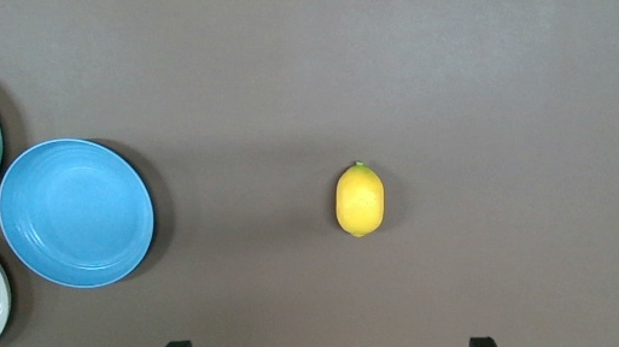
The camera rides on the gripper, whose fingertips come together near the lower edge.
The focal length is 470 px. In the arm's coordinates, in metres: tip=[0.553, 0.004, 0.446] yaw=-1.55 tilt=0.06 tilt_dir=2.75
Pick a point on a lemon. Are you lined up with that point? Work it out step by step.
Lemon: at (358, 186)
Spot straight below the gripper: (360, 164)
Gap right in the picture ≈ 0.000 m
Gap up in the picture ≈ -0.021 m
Picture right, in the arm's axes = (cos(yaw), sin(yaw)) = (cos(-1.55), sin(-1.55)) = (0.021, -1.000)
Picture up, in the arm's axes = (-sin(yaw), cos(yaw)) = (1.000, 0.021)
Move = gap right · picture right + gap up · picture up = 0.000 · (0.021, -1.000) + (-0.021) · (1.000, 0.021) = (-0.021, 0.000) m
New position = tip + move = (0.553, 0.004) + (-0.021, 0.000) = (0.532, 0.004) m
Distance to move = √((-0.021)² + 0.000²) = 0.021 m
Lined up (within 0.02 m)? 0.021 ≥ 0.02, so no
